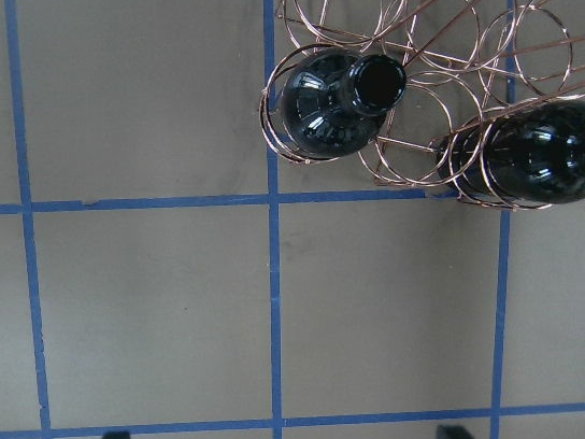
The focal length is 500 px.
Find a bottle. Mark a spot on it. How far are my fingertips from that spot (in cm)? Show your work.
Where the fingertips would meet: pixel (279, 435), depth ~ 16.0 cm
Bottle: pixel (340, 93), depth ~ 28.1 cm
Ahead = object depth - fingertip depth = 28.1 - 16.0 = 12.1 cm
Right of the fingertips ~ 4.3 cm
Down from the fingertips ~ -14.9 cm
Distance = sqrt(ahead**2 + right**2 + down**2) = sqrt(12.1**2 + 4.3**2 + (-14.9)**2) = 19.7 cm
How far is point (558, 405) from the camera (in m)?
0.544
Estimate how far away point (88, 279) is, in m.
0.506
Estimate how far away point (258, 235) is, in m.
0.504
